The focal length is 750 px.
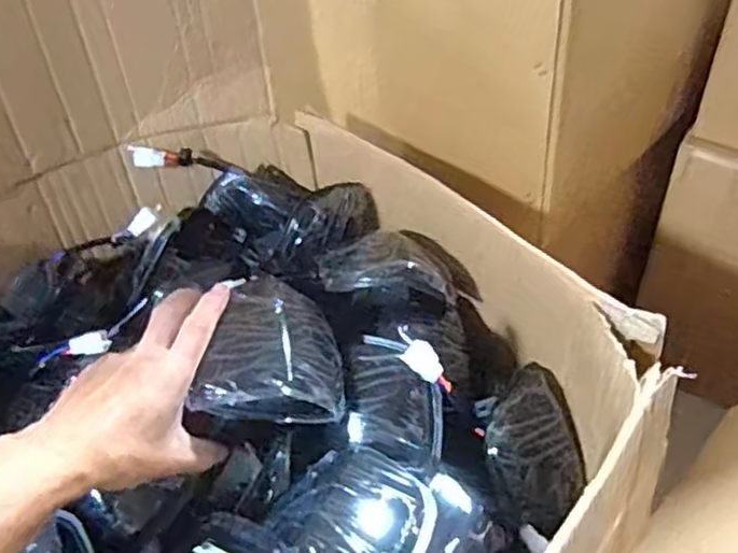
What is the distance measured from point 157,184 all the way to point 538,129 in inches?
15.58

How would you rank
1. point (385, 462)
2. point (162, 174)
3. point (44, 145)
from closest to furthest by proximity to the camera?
point (385, 462), point (44, 145), point (162, 174)

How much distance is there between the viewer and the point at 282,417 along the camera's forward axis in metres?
0.509

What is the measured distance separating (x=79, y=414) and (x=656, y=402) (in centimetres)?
36.7

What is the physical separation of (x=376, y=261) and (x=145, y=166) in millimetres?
279

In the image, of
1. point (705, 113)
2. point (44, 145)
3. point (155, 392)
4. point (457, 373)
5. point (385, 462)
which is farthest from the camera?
point (705, 113)

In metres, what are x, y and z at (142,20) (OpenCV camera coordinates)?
(-0.213, -0.241, 0.700)

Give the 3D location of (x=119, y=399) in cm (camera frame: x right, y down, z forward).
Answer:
(-15.7, 7.7, 46.6)

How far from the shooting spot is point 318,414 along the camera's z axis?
0.530m

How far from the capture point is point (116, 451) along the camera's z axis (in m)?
0.451

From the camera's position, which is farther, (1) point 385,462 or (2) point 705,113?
(2) point 705,113

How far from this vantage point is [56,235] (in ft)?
2.507

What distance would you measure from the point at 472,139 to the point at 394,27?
0.431 feet

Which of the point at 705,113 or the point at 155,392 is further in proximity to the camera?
the point at 705,113

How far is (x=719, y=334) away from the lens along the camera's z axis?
1004 millimetres

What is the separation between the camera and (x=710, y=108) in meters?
0.884

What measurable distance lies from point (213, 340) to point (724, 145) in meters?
0.671

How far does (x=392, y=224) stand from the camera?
2.473ft

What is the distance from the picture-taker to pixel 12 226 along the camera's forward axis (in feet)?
2.390

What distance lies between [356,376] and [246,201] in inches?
12.02

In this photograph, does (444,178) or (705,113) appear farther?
(705,113)

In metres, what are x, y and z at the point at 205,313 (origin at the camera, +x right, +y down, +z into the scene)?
(-0.117, 0.026, 0.530)

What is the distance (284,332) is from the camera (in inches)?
21.22
